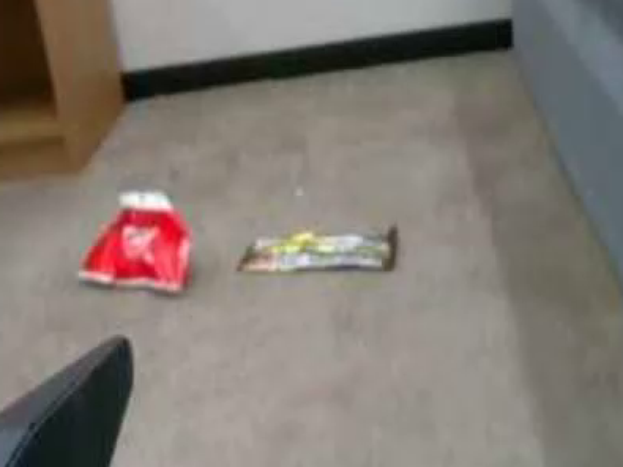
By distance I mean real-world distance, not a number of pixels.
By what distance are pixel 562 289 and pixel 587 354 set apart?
10.6 centimetres

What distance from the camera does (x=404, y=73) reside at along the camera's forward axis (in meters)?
1.58

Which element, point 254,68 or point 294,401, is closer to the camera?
point 294,401

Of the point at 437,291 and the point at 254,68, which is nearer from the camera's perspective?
the point at 437,291

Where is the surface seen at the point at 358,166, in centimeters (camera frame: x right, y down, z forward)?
(7.7, -7.9, 123.5)

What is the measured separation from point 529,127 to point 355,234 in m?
0.38

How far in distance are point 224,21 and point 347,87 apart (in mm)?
282

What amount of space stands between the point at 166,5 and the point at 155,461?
101.7cm

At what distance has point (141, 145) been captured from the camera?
1.46 m

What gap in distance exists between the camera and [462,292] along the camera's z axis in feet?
2.97

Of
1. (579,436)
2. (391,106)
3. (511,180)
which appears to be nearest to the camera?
(579,436)

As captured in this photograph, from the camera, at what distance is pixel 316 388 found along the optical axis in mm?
803

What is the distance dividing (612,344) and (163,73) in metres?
1.13

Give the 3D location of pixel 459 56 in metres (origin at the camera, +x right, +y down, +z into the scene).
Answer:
(0.313, -0.279, 1.620)

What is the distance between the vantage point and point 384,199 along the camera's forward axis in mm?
1129

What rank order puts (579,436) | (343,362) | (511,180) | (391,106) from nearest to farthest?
(579,436), (343,362), (511,180), (391,106)

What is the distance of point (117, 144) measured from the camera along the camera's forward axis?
1477 mm

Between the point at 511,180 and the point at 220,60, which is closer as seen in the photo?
the point at 511,180

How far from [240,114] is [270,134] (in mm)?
138

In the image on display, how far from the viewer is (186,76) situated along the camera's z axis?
1667 millimetres

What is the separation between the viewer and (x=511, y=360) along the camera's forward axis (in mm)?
786

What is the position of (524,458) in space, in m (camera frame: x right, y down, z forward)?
(0.189, 0.149, 0.673)

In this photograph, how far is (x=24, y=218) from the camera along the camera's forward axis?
4.173ft
